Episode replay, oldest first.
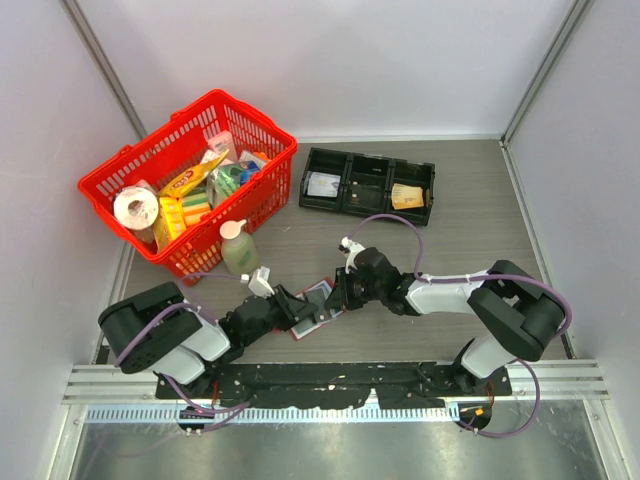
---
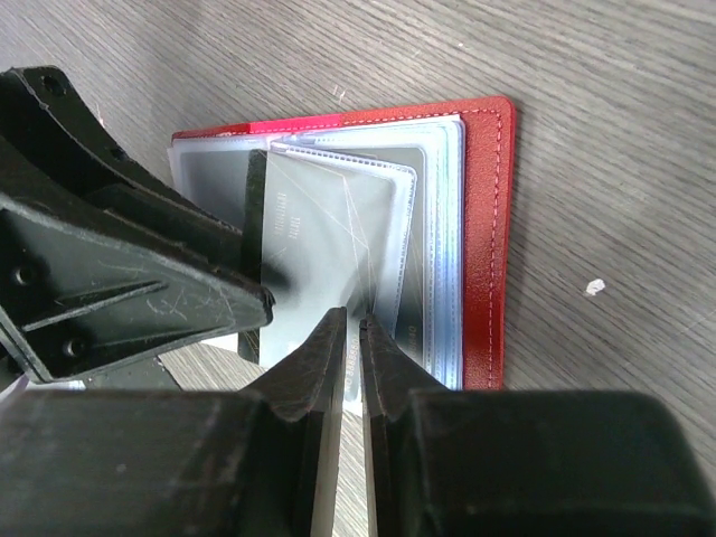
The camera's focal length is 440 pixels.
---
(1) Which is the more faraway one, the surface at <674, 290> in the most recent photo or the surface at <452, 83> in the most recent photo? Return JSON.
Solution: {"answer": "surface at <452, 83> in the most recent photo"}
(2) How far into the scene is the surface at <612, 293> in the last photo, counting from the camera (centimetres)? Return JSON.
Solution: {"answer_cm": 11.3}
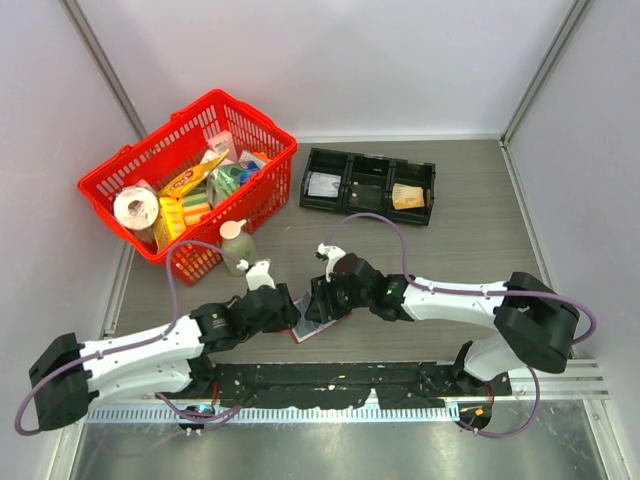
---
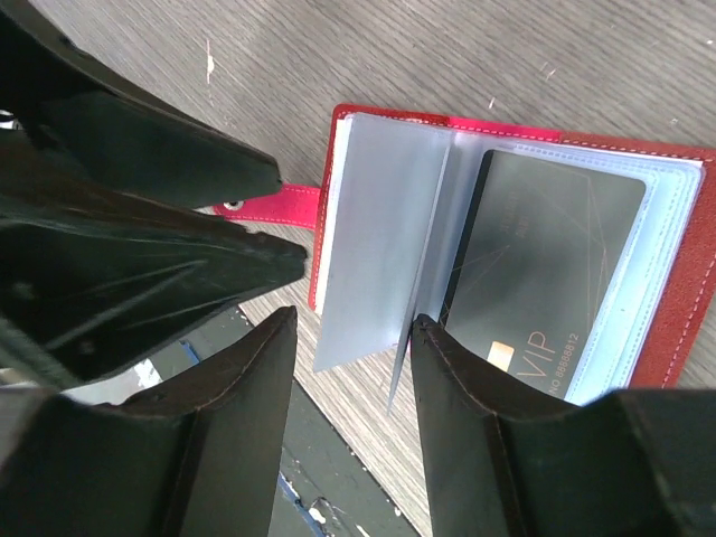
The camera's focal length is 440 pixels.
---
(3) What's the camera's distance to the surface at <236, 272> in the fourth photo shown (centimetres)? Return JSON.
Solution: {"answer_cm": 14.2}
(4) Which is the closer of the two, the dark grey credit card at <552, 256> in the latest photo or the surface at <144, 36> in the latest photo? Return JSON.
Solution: {"answer": "dark grey credit card at <552, 256> in the latest photo"}
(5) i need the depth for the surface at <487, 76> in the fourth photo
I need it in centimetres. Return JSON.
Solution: {"answer_cm": 16.8}
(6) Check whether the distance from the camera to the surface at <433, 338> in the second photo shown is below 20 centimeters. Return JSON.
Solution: {"answer": true}
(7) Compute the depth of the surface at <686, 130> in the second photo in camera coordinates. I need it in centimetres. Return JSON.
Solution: {"answer_cm": 9.8}
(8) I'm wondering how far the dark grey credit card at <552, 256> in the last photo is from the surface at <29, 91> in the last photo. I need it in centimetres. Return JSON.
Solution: {"answer_cm": 17.9}
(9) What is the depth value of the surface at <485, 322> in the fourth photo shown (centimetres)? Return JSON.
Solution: {"answer_cm": 17.5}
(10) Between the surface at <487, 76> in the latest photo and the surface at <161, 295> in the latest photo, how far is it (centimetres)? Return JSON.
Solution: {"answer_cm": 14.2}
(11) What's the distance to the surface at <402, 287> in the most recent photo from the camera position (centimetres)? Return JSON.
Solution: {"answer_cm": 17.7}
